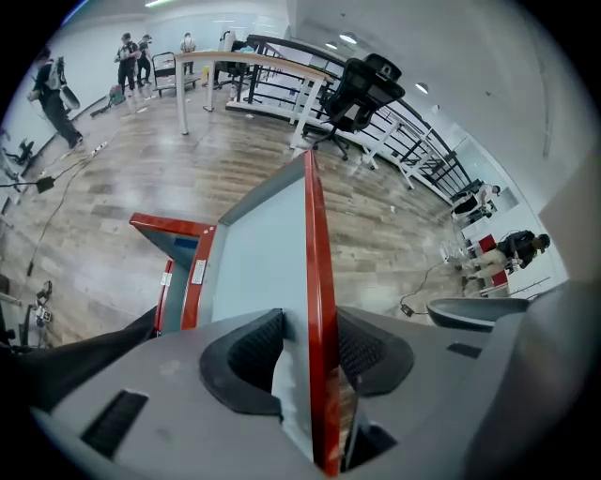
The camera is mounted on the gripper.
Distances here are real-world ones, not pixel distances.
point-to-point distance the spot at pixel <395, 121>–the spot at pixel <374, 142>:
0.82 metres
Euclidean the spot at pixel <261, 121>–the spot at pixel <329, 124>:
1.00 metres
the spot at pixel <434, 265> distance from lens:
1.34 metres
straight-line distance the spot at pixel <434, 265> to the spot at pixel <384, 165>:
1.74 metres
camera-to-spot at pixel <374, 142> distance:
2.08 metres
which nearer the spot at pixel <290, 111> or the spot at pixel <384, 165>:
the spot at pixel <290, 111>
less depth (the spot at pixel <261, 121> vs the spot at pixel <329, 124>):
the spot at pixel <261, 121>
